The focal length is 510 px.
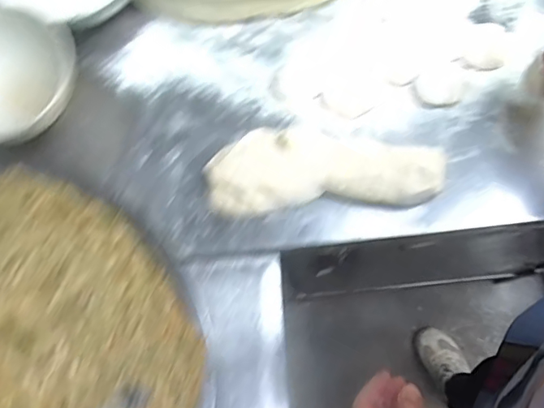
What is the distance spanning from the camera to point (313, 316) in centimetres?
126.8

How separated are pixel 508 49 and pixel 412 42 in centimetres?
11.6

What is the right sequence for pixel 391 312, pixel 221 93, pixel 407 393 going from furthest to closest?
1. pixel 391 312
2. pixel 221 93
3. pixel 407 393

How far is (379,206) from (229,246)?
179 mm

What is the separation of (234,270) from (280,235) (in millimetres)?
67

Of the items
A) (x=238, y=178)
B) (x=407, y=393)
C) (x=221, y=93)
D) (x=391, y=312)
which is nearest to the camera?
(x=407, y=393)

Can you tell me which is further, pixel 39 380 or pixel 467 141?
pixel 467 141

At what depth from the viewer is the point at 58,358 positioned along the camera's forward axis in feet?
1.349

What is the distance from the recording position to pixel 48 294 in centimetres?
42.8

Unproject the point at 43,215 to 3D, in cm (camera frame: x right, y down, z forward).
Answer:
(-20.0, 1.1, 47.0)

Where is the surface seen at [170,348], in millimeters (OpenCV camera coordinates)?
(-86, 124, 436)

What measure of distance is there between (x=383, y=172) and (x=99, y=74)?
36.1cm

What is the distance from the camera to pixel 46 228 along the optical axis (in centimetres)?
45.7

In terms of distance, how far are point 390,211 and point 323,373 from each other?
0.834 metres

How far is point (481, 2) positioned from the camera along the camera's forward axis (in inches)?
25.38

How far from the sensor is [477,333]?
1.250 metres

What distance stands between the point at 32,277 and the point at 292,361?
0.953 meters

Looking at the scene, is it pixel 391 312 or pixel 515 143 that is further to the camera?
pixel 391 312

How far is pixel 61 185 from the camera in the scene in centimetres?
48.4

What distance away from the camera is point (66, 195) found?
0.482 meters

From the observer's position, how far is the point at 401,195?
56.8cm

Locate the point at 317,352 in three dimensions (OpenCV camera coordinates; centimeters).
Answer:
(11.9, 38.5, 129.3)

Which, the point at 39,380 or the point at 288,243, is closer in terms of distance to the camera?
the point at 39,380
